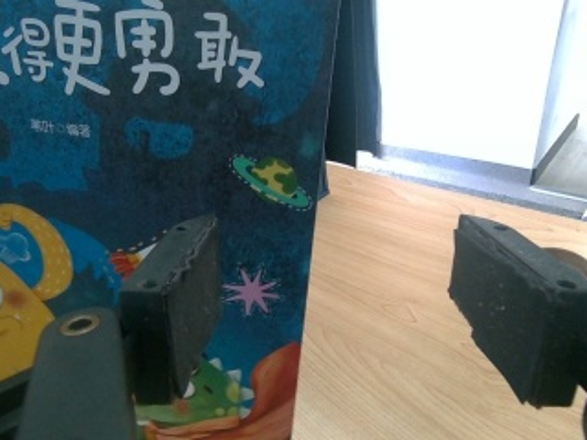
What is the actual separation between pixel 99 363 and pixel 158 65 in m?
0.104

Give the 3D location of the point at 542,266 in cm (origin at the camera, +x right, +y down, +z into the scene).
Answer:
(4.7, 0.9, 7.3)

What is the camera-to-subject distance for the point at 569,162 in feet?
5.747

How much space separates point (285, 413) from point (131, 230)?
9.7 centimetres

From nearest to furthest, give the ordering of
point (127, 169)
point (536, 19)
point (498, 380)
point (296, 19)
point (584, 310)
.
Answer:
point (584, 310), point (296, 19), point (127, 169), point (498, 380), point (536, 19)

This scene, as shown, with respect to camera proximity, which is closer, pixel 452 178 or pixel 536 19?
pixel 536 19

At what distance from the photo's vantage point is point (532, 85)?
1534 millimetres

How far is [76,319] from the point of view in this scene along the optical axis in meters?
0.066

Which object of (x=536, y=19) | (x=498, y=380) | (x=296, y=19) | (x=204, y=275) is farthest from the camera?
(x=536, y=19)

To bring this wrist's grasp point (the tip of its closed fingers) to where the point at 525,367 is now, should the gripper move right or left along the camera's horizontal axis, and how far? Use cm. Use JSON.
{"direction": "right", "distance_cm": 3.2}

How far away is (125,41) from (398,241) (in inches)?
13.41

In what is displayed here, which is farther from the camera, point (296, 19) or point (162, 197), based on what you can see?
point (162, 197)

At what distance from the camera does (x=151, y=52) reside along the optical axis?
13.0 cm

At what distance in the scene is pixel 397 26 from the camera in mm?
1805

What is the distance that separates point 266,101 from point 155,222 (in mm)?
61

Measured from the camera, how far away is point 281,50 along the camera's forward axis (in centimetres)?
12.5

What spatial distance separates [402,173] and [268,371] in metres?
1.862

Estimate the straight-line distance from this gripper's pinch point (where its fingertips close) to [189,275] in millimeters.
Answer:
46

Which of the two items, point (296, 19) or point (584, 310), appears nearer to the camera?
point (584, 310)

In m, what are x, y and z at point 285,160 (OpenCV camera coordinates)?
(-0.003, -0.020, 0.134)

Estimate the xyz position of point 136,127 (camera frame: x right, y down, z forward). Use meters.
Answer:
(-0.054, -0.032, 0.138)

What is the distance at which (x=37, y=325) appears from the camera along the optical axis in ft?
0.556

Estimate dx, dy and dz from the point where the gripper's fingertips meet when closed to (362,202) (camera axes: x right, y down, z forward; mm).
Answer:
(74, -28, 381)

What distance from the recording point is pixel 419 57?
1.790 meters

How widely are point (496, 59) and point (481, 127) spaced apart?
280 millimetres

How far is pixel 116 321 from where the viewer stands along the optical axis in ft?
0.216

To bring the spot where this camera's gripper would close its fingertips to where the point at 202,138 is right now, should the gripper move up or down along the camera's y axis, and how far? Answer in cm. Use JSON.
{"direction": "up", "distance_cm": 3.4}
